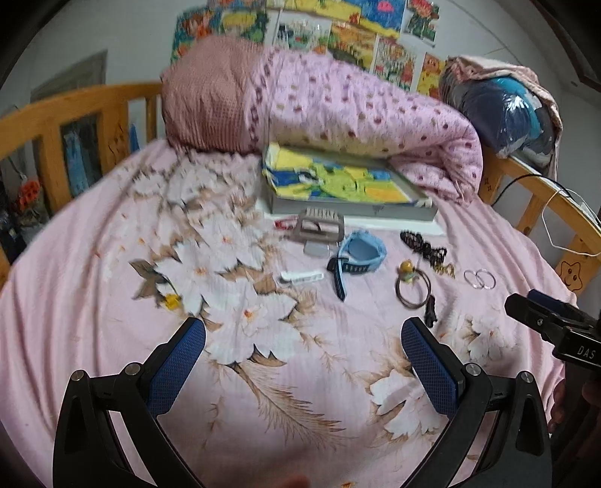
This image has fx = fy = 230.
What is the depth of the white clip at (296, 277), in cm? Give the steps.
Physical size ≈ 5.1 cm
Endpoints: (279, 278), (323, 277)
Size in the image = sqrt((323 - 279)^2 + (278 - 277)^2) = 44 px
Distance = focal length * physical size / size in the image = 230 * 5.1 / 44 = 26.7 cm
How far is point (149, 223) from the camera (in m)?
0.27
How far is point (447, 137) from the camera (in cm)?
46.6
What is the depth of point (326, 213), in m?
0.28
